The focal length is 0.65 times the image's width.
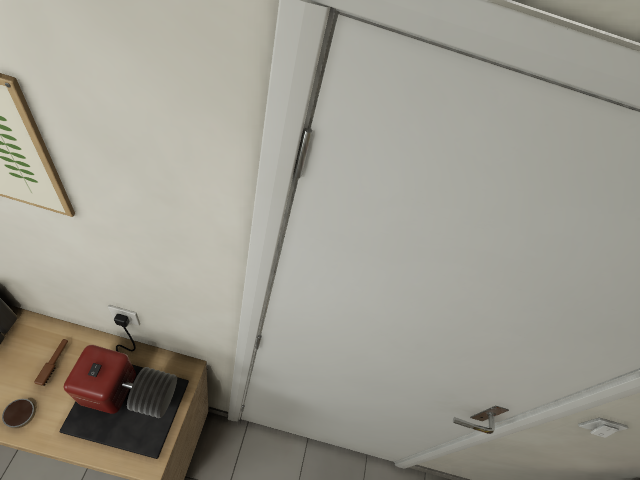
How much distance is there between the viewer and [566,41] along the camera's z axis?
0.397 meters

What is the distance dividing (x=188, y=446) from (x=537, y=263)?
151.7cm

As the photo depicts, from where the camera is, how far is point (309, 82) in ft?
1.619

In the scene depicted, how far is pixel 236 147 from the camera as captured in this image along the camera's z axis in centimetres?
62.4

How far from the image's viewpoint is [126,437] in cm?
126.1

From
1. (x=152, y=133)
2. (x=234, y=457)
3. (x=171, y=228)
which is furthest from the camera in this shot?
(x=234, y=457)

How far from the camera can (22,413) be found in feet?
4.061

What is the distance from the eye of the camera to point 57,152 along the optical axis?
722 millimetres

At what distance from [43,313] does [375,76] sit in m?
1.432

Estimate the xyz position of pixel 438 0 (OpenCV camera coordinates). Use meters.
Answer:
(0.111, -0.224, 0.393)

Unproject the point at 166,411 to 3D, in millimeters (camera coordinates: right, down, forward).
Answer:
(-483, 539, 1323)

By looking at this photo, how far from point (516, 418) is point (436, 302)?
2.184 ft

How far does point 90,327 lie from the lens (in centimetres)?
142.9

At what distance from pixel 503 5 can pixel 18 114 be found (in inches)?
27.00

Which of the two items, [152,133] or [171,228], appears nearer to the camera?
[152,133]

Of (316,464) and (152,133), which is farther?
(316,464)

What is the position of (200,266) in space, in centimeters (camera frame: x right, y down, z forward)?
(-26.5, 5.9, 93.2)

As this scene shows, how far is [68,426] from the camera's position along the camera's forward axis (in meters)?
1.247

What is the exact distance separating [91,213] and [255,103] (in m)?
0.499

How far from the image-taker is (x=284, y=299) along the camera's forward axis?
96.3 cm

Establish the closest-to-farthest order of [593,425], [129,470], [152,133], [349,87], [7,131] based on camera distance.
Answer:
[349,87] → [152,133] → [7,131] → [593,425] → [129,470]

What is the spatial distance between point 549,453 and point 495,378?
662mm

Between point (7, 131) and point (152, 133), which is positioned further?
point (7, 131)
